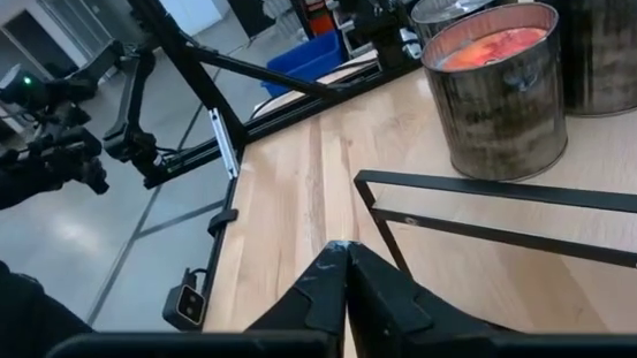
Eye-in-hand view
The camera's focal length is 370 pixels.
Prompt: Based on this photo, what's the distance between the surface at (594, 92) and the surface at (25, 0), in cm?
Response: 626.9 centimetres

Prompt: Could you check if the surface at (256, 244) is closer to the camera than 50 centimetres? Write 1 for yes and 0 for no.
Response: 0

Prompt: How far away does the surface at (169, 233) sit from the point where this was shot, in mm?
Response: 2879 millimetres

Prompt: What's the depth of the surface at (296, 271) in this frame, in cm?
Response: 50.9 centimetres

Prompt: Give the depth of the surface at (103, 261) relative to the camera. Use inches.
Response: 119.6 inches

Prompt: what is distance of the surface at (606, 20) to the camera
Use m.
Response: 0.227 metres

